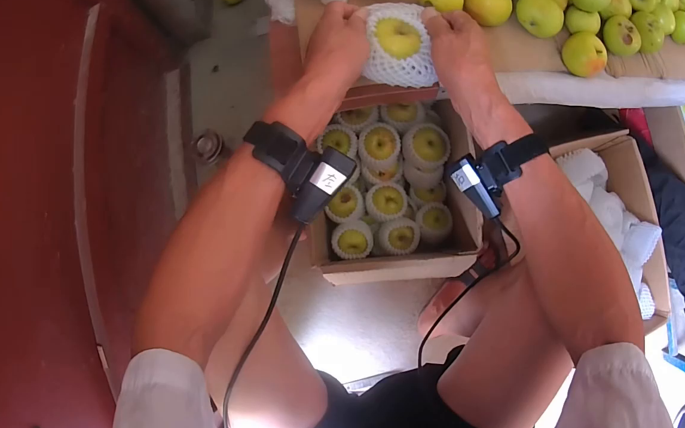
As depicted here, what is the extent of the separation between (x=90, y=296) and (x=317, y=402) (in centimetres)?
35.6

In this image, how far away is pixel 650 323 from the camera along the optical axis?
0.530m

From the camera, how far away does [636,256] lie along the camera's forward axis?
1.750 ft

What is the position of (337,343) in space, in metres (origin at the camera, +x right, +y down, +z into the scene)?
(-0.014, 0.290, 0.789)

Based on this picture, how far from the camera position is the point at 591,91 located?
0.397 metres

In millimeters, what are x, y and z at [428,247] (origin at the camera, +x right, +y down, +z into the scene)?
(166, 64, 696)

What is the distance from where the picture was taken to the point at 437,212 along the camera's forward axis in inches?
27.86

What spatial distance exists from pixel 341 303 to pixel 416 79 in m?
0.566

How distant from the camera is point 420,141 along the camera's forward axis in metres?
0.659

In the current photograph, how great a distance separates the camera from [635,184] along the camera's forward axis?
0.559 meters

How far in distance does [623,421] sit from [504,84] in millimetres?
379

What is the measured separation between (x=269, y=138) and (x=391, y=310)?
597 millimetres

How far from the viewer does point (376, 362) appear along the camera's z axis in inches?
30.69

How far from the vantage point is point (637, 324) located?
0.225m

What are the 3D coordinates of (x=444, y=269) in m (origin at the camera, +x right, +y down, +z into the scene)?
(0.162, 0.086, 0.562)

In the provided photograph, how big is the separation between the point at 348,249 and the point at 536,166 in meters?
0.463

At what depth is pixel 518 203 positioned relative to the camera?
0.295 metres
